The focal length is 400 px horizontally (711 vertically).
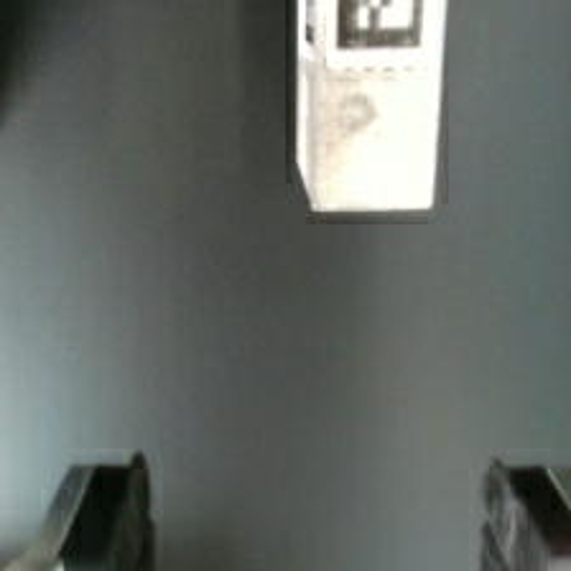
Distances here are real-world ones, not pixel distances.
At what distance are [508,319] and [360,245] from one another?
0.059 m

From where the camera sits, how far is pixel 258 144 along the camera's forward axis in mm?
125

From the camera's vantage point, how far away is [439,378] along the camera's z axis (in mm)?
150

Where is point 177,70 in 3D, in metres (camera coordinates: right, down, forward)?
(-0.033, -0.035, 0.118)

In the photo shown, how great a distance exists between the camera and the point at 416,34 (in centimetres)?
9.4

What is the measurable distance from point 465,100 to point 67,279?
130 mm

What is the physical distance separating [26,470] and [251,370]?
78mm

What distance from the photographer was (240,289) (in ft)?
0.438

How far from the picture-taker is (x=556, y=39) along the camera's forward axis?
0.424 ft

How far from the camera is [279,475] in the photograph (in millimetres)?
150

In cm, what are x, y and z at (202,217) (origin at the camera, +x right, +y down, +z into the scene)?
(-2.8, -1.1, 12.7)

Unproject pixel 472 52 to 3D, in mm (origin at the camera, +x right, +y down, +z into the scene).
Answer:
(58, -40, 127)

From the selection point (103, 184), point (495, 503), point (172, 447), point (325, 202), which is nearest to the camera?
point (495, 503)

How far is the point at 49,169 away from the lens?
0.119 metres

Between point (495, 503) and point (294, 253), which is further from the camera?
point (294, 253)

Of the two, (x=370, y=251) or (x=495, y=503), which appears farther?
(x=370, y=251)

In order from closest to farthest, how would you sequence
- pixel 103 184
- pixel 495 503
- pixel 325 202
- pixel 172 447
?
pixel 495 503 < pixel 325 202 < pixel 103 184 < pixel 172 447

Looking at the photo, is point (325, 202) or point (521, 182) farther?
point (521, 182)

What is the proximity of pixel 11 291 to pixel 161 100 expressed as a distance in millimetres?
58

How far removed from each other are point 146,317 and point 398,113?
0.086 meters

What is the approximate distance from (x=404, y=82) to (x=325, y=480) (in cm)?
9.1

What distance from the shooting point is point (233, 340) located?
0.449ft

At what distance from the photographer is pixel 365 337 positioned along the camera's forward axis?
14.3 centimetres
